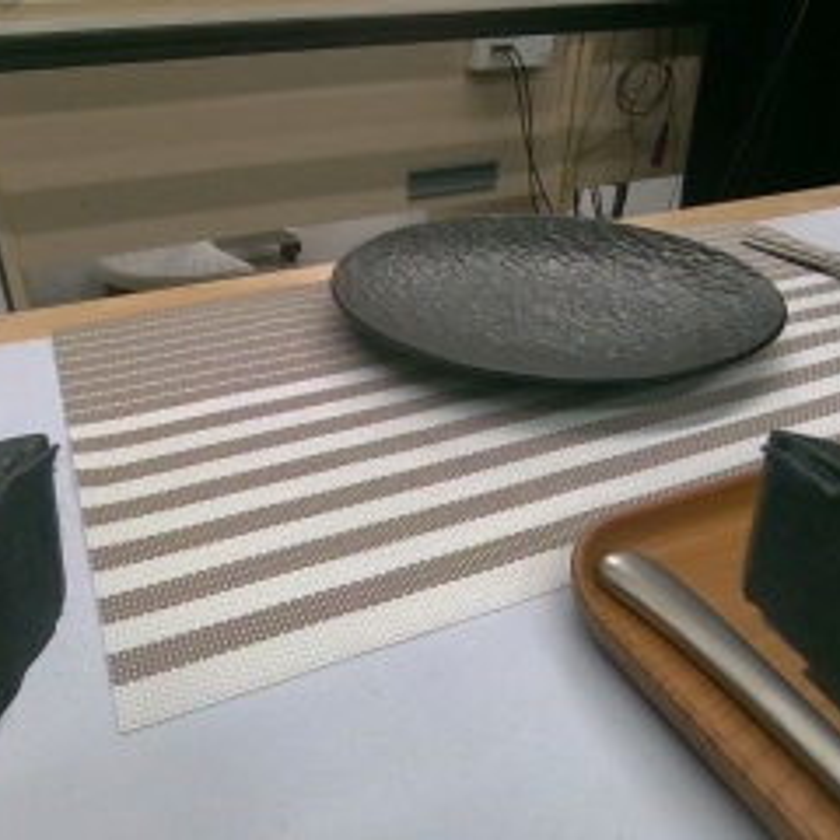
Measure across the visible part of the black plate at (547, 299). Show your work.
Physical size ~ 20.0 cm
Edges: (337, 299), (782, 299)
Apparent size = 782 - 337 = 445 px
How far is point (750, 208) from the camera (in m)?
0.577
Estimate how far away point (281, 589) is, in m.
0.219
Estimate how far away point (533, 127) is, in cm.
155.9
